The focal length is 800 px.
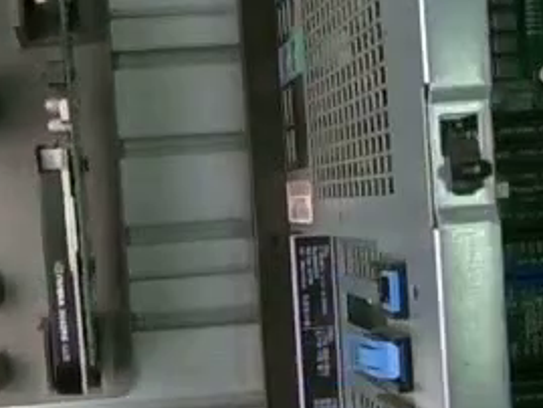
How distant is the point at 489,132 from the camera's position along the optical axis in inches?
8.28

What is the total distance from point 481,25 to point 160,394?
0.733ft

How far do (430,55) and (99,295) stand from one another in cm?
19.8

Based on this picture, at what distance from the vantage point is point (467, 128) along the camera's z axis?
209 mm

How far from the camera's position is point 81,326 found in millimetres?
275

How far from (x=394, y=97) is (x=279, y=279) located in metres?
0.146

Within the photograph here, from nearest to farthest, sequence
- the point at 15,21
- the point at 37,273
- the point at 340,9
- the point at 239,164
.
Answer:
the point at 340,9, the point at 15,21, the point at 37,273, the point at 239,164

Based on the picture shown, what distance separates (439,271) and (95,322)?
0.138m

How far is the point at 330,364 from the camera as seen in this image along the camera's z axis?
0.357 meters

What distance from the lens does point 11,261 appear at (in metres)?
0.340

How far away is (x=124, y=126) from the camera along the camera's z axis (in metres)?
0.357

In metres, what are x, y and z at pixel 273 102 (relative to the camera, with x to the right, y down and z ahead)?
(0.000, -0.044, 0.353)

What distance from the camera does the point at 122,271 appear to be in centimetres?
35.3

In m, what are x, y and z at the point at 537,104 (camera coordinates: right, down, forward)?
(0.114, -0.043, 0.375)

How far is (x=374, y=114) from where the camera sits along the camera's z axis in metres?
0.244

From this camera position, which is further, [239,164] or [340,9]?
[239,164]

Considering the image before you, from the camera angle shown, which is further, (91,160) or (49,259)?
(91,160)
